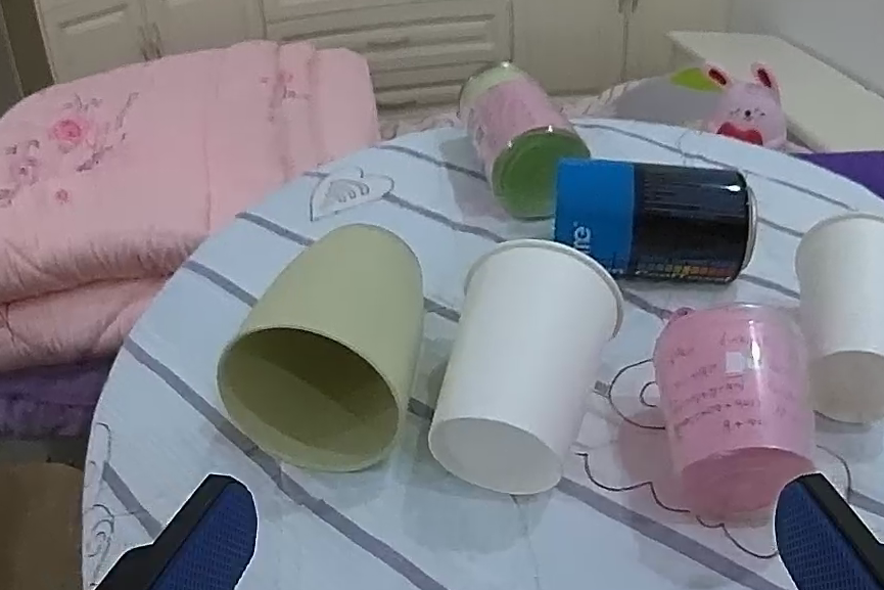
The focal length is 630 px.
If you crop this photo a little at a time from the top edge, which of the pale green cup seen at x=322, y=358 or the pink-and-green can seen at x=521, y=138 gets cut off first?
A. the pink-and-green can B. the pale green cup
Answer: A. the pink-and-green can
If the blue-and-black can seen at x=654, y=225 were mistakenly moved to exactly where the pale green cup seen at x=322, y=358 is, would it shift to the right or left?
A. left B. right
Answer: A. left
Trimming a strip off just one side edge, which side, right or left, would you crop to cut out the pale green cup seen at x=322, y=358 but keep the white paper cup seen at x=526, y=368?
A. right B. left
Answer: B. left
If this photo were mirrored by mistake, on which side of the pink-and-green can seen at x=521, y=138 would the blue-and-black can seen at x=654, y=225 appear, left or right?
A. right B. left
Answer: B. left
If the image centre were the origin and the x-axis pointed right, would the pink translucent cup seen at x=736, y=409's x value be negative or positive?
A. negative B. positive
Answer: B. positive
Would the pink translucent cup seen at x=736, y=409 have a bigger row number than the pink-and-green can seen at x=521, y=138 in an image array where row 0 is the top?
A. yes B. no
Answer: A. yes
